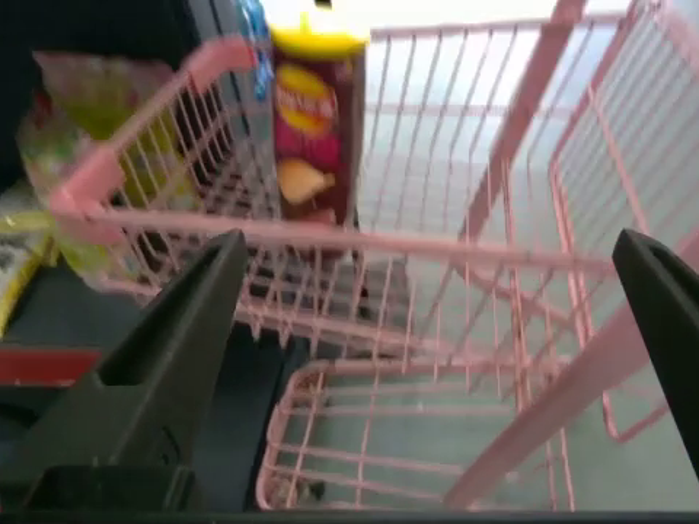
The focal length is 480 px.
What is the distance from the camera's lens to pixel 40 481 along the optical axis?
6.4 cm

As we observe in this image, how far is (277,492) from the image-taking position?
697 millimetres

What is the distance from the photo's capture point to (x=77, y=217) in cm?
28.8

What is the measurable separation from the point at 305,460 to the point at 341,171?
0.580 metres

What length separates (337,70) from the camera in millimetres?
282

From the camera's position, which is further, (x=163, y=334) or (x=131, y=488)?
(x=163, y=334)

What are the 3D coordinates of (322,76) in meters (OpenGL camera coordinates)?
(-0.015, 0.110, -0.285)

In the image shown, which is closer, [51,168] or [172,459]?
[172,459]

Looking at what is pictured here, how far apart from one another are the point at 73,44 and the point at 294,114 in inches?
12.73

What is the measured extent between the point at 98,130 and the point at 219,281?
49.7 cm

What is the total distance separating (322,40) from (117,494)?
10.33 inches

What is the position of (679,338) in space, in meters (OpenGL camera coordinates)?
(0.064, -0.015, -0.087)

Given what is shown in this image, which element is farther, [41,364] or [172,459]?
[41,364]

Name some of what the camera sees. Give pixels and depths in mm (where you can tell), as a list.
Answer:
- can (313, 131): 315 mm
- cart (364, 239)

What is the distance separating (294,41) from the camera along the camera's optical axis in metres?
0.277

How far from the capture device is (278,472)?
70.9cm

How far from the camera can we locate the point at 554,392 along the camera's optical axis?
264mm

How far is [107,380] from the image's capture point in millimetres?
81
